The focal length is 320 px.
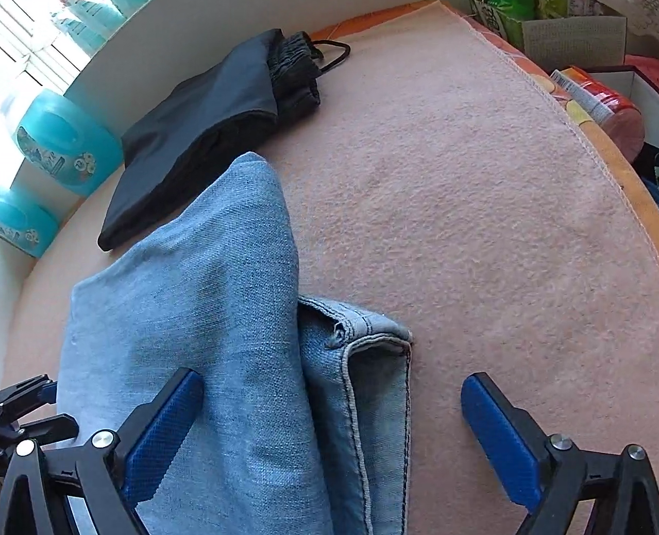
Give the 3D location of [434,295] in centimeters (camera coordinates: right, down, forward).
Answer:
(4.5, 1.2, 13.0)

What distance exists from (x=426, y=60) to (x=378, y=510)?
0.295m

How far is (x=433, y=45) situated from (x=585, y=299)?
0.802ft

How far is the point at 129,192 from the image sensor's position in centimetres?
27.0

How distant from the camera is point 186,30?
0.316 meters

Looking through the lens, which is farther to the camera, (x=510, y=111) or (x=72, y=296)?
(x=72, y=296)

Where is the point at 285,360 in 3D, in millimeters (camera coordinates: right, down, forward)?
(-12, 26, 86)

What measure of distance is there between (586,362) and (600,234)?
0.198 ft

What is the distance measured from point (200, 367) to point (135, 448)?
4.6 centimetres

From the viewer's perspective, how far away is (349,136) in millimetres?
201

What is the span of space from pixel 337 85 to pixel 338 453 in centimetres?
26.5

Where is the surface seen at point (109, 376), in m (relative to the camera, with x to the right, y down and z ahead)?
(-0.124, 0.059, 0.140)

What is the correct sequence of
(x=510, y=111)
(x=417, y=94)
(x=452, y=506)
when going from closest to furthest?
1. (x=452, y=506)
2. (x=510, y=111)
3. (x=417, y=94)

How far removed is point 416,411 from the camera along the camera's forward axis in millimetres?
111

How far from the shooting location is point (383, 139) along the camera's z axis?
0.187 m

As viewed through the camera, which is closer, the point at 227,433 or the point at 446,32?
the point at 227,433

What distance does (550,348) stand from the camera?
99 millimetres

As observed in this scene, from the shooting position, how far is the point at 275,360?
85 mm

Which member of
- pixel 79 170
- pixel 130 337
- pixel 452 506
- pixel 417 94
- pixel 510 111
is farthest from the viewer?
pixel 79 170

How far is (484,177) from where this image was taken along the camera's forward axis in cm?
14.5

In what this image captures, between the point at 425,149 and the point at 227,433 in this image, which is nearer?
the point at 227,433

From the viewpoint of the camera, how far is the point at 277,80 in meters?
0.213

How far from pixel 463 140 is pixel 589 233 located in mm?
88
